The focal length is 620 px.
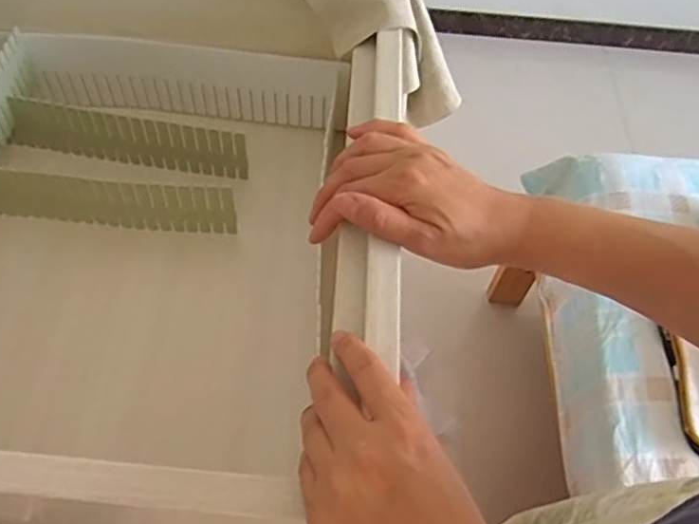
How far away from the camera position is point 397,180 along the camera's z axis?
0.38 m

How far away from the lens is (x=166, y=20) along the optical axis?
56.2cm

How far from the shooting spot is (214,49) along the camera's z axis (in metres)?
0.58

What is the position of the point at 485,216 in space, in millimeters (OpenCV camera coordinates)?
(82, -28, 378)

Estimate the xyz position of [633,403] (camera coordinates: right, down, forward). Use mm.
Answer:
(388, 193, 883)

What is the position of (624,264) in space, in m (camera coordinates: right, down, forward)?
(0.156, 0.001, 0.360)

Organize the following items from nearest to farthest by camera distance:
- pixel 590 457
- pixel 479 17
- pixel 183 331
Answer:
pixel 183 331 → pixel 590 457 → pixel 479 17

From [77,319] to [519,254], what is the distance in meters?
0.37

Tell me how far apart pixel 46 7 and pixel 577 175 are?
2.895ft

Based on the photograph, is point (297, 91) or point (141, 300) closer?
point (141, 300)

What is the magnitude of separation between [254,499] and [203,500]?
25 mm

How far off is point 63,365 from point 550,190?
927mm

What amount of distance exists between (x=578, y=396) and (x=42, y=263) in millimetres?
775

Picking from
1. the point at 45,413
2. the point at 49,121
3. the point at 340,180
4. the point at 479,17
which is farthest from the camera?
the point at 479,17

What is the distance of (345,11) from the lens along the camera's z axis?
0.51 m

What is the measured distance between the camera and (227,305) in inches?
21.58

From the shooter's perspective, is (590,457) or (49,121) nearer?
(49,121)

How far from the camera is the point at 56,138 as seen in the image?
0.61 meters

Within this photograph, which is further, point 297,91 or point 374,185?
point 297,91

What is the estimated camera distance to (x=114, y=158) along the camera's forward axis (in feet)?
2.03

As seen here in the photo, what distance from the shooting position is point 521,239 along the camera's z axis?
37.4 centimetres

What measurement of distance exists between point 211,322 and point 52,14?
32.6cm

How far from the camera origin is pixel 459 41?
2.00 meters
